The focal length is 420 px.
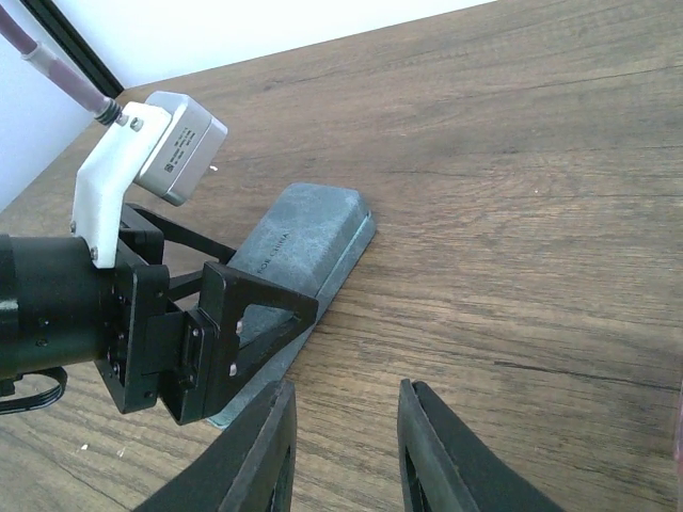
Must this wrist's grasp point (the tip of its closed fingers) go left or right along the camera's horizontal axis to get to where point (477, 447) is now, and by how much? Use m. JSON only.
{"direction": "right", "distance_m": 0.020}

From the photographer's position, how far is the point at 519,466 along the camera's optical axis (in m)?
0.174

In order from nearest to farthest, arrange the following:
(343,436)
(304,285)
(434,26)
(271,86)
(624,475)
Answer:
1. (624,475)
2. (343,436)
3. (304,285)
4. (434,26)
5. (271,86)

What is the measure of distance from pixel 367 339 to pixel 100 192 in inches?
6.02

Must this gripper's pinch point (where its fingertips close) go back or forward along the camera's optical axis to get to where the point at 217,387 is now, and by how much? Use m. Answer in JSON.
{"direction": "forward", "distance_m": 0.082}

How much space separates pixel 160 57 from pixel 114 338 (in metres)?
0.672

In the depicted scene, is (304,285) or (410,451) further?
(304,285)

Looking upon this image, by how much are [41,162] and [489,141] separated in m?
0.732

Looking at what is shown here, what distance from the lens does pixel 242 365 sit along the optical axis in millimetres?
195

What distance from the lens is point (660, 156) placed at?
0.241 metres

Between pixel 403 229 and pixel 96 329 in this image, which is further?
pixel 403 229

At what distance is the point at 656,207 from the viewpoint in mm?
222

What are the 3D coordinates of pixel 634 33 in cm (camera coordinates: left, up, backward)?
(-22.7, 17.1, -31.8)

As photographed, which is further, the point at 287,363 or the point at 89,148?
the point at 89,148

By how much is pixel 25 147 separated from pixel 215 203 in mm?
504

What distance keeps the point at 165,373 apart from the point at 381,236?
6.41 inches

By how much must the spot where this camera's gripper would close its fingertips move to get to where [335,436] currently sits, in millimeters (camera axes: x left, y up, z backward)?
(4, -58, -116)

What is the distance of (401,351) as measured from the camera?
0.743ft

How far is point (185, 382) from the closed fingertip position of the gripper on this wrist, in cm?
10.4

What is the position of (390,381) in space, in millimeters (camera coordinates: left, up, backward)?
(-27, -66, -219)

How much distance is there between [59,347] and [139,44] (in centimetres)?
69.3

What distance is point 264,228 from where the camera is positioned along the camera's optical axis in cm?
28.2

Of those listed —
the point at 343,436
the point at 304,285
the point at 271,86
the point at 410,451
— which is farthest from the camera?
the point at 271,86

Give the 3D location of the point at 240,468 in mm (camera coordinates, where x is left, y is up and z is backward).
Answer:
(14, -30, -59)

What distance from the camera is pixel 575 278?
21.5 cm

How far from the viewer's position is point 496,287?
0.229m

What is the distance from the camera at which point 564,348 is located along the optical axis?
0.196 metres
